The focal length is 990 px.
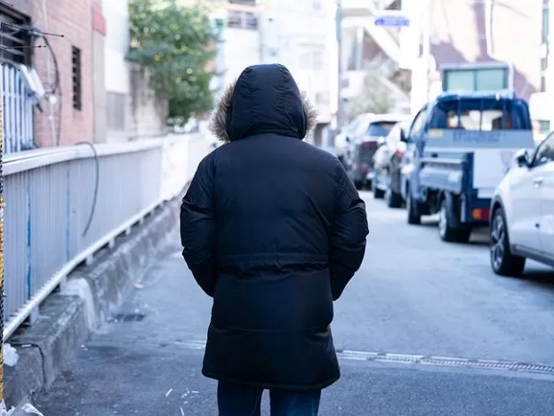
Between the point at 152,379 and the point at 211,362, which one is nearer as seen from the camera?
the point at 211,362

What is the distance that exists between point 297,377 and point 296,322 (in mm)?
191

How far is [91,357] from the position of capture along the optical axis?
655 centimetres

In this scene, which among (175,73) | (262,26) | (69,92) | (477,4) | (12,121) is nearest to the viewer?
(12,121)

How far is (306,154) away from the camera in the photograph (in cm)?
354

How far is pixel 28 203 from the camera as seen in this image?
5.96 meters

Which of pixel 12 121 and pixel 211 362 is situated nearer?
pixel 211 362

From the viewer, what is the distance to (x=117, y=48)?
940 inches

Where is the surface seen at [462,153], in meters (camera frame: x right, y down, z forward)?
(2.46, -0.72, 13.12)

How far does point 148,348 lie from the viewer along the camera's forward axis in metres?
6.87

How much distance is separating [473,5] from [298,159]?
29.8 metres

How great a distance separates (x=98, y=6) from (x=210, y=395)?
10994 millimetres

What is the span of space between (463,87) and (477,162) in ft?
66.3

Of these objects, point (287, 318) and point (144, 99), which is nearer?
point (287, 318)

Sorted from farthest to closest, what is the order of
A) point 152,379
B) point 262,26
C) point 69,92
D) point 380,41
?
point 262,26
point 380,41
point 69,92
point 152,379

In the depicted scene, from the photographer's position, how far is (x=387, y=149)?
18958mm

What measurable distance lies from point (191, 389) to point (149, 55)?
805 inches

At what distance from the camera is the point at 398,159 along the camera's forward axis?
57.6ft

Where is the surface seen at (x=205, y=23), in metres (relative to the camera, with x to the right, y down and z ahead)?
(-2.05, -5.30, 28.47)

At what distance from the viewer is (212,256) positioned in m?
3.54

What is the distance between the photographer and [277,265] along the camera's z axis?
3.41 meters

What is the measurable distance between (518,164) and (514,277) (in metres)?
1.23

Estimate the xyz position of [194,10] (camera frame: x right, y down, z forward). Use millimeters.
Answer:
(-2359, -5630, 28198)
